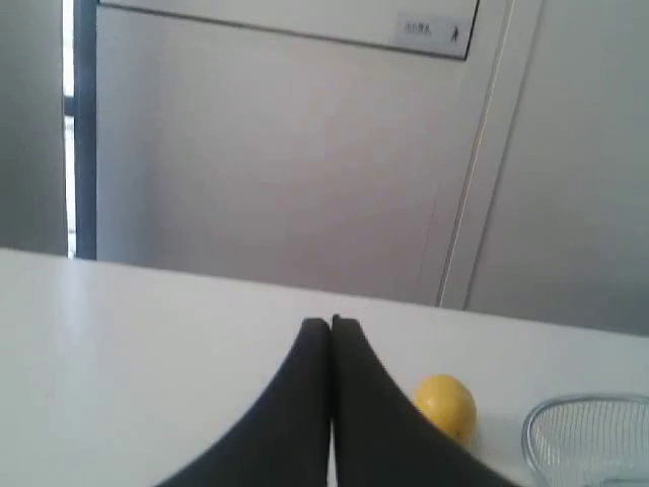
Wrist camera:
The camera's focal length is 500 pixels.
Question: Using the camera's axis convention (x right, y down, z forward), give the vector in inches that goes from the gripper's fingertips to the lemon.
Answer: (4.2, 5.2, 12.7)

